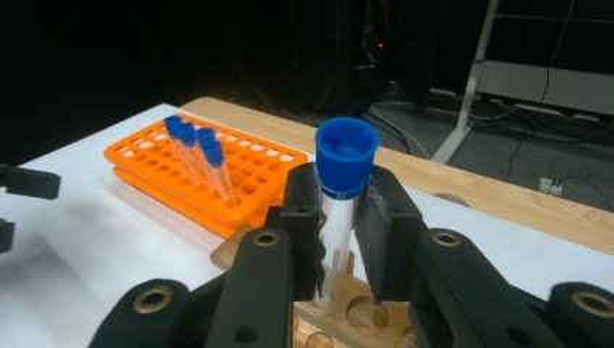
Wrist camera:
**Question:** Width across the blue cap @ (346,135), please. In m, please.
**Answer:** approximately 0.013 metres

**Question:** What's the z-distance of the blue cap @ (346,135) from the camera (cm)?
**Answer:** approximately 7.2 centimetres

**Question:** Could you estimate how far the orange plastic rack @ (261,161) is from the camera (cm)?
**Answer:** approximately 36.5 centimetres

